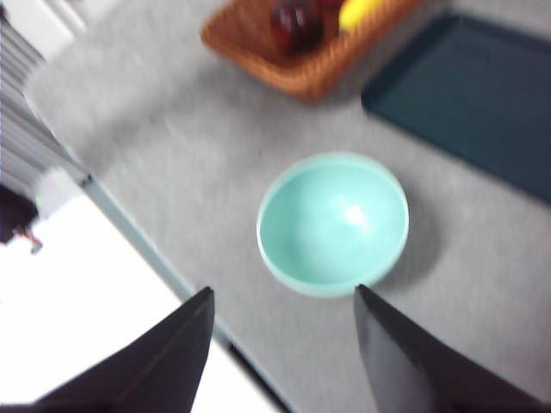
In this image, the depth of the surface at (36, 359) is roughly 391 millimeters.
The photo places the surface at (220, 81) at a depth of 503 millimeters.
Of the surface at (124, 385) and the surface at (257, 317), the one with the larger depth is the surface at (257, 317).
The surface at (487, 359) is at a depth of 275 millimeters.
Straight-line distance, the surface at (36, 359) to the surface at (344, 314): 314 millimeters.
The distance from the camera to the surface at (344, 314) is 320 millimeters.
